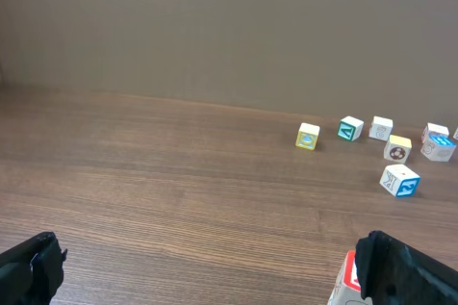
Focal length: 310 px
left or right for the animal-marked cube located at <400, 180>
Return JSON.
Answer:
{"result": "right"}
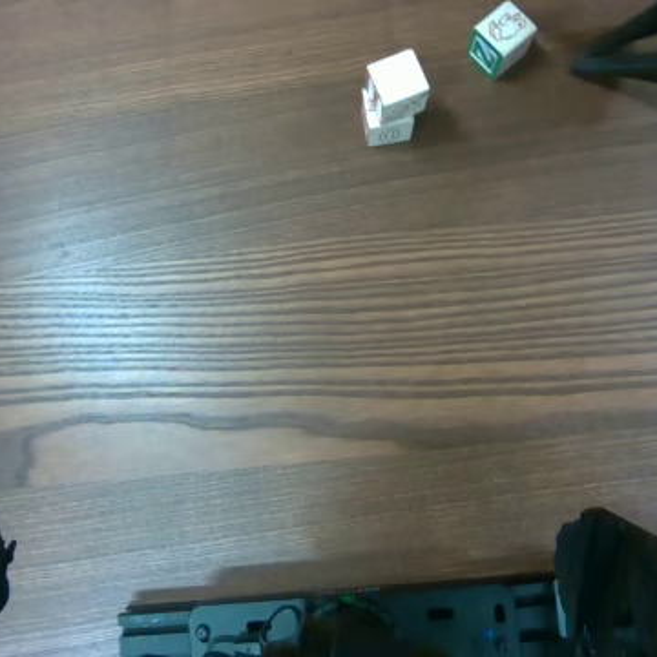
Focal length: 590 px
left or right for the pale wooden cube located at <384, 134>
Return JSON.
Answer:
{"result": "right"}
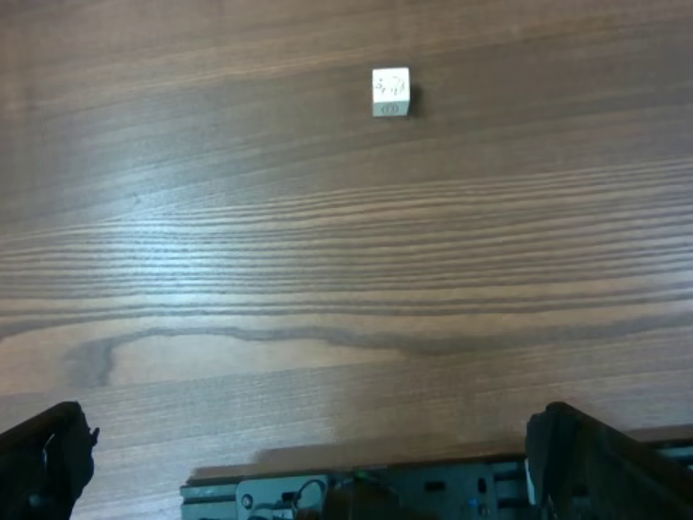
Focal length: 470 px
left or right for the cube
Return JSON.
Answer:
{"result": "right"}
